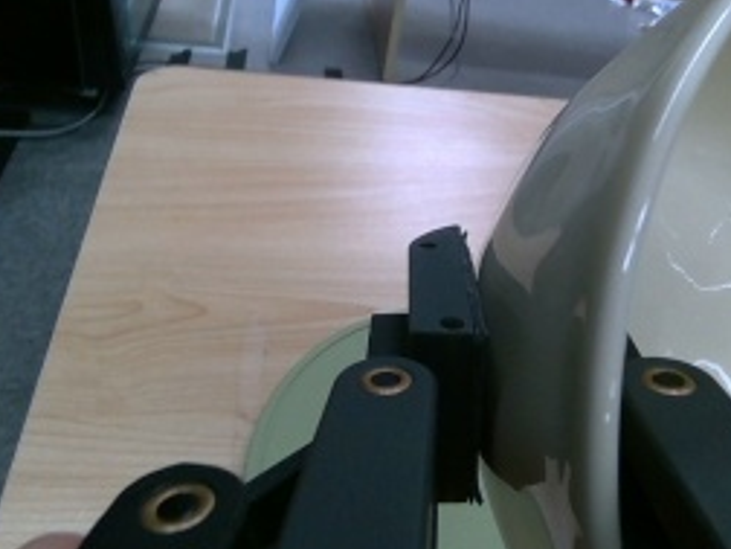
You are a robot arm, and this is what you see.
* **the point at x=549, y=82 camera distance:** 1745 mm
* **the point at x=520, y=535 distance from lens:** 81 mm
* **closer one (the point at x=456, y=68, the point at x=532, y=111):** the point at x=532, y=111
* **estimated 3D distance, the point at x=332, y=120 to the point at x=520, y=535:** 327 mm
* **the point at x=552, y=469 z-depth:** 71 mm
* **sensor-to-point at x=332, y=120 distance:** 380 mm
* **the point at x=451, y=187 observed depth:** 350 mm
